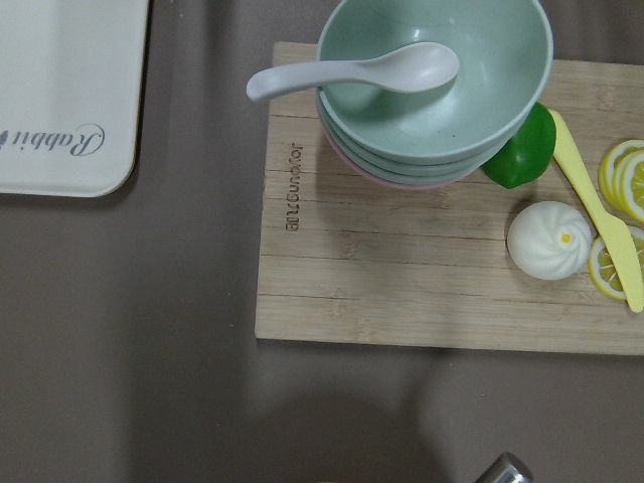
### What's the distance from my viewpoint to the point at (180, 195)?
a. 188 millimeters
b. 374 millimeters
b

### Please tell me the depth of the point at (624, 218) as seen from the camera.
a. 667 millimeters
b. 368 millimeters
b

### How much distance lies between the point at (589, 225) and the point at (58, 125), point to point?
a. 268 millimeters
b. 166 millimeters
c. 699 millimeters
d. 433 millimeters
d

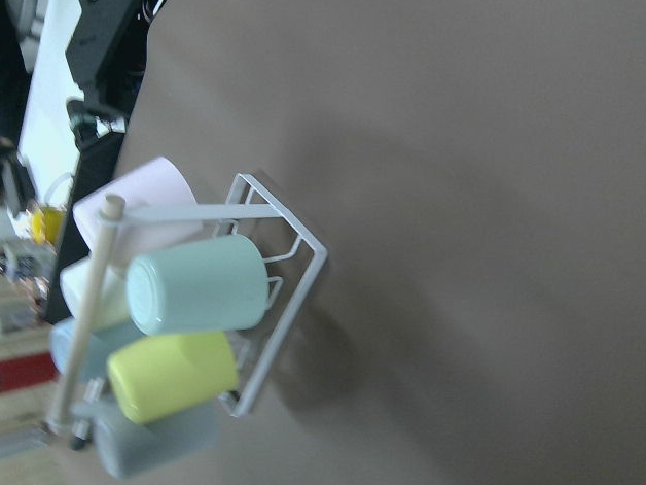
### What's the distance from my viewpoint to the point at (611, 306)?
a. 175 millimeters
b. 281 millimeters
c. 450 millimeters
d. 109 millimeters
b

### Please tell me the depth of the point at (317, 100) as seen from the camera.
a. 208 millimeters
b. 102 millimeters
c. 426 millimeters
c

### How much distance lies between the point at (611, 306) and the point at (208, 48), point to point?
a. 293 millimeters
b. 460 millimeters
b

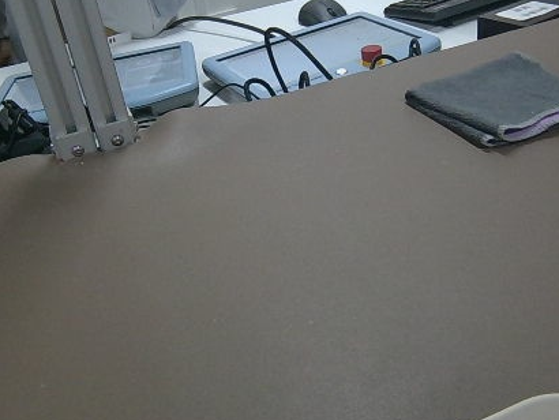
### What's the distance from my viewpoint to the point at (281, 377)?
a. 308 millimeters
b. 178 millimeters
a

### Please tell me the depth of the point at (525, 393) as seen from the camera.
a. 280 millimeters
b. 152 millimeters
a

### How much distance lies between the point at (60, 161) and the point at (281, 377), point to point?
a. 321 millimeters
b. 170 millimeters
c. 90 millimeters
a

